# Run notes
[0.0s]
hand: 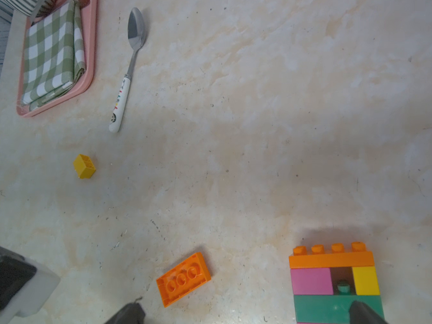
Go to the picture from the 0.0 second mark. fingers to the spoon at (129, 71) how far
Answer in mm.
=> 368mm
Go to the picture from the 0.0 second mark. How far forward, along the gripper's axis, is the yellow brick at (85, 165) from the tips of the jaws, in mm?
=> 240mm
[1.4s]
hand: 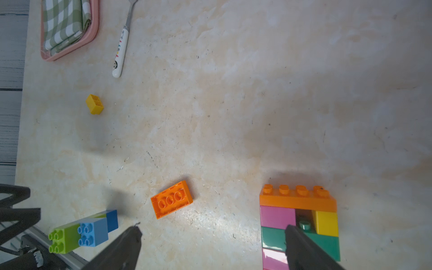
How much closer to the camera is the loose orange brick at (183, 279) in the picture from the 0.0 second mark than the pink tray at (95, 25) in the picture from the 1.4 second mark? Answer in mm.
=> 60mm
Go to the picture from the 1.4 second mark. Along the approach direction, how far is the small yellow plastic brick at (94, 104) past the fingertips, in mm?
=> 225mm
